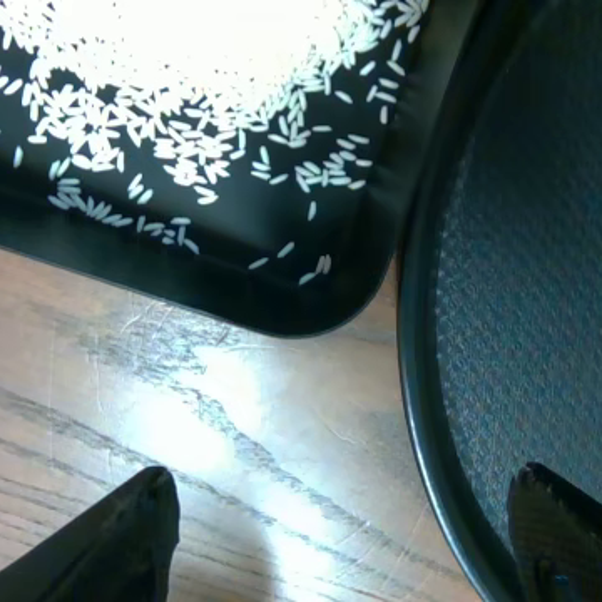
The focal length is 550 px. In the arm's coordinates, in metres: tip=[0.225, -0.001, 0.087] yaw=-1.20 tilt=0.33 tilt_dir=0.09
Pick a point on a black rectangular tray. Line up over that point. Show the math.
Black rectangular tray: pixel (293, 315)
Going straight down, the gripper lands at: (314, 356)
Gap right in the picture: about -0.008 m
Gap up in the picture: about 0.018 m
Picture right, in the arm's axes = (cos(yaw), sin(yaw)) = (cos(-1.20), sin(-1.20)) = (0.362, -0.932)
Picture up, in the arm's axes = (-sin(yaw), cos(yaw)) = (0.932, 0.362)
Move = gap right * picture right + gap up * picture up = -0.008 * (0.362, -0.932) + 0.018 * (0.932, 0.362) = (0.014, 0.014) m
Target = tip + move = (0.225, -0.001) + (0.014, 0.014) = (0.239, 0.013) m
Distance to move = sqrt(0.014^2 + 0.014^2) = 0.01980 m
Lined up before the move (within 0.02 m)? 0.01980 < 0.02, so yes
